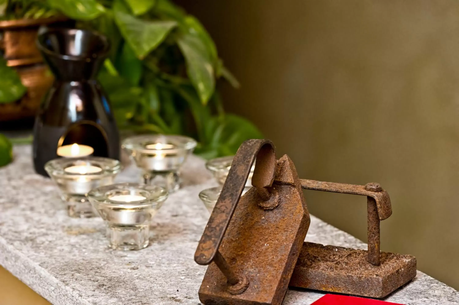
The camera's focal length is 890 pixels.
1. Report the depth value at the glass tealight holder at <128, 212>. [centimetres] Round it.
Approximately 82 centimetres.
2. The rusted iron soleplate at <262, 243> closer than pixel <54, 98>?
yes
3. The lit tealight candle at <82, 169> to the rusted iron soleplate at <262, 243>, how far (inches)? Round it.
About 12 inches, straight-line.
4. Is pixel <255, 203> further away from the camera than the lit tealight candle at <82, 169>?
no
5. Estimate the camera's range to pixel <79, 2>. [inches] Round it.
Pixel <79, 2> sits about 48 inches away.
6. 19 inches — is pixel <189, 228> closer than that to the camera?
no
